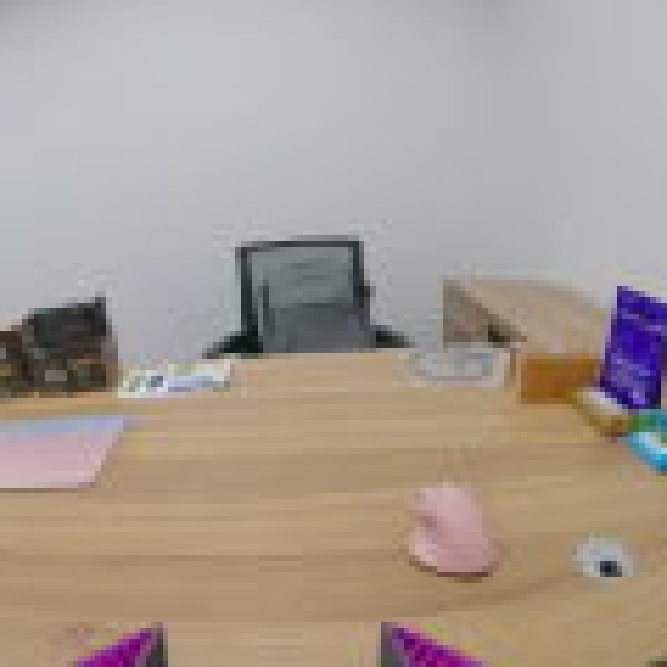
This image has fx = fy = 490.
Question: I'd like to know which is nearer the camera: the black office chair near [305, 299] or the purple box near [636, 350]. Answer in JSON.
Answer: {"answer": "purple box"}

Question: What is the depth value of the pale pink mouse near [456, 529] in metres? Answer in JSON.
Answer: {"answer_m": 0.403}

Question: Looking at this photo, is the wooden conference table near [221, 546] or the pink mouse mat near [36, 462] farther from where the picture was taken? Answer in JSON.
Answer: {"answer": "pink mouse mat"}

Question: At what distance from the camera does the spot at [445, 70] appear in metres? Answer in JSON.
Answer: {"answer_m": 1.849}

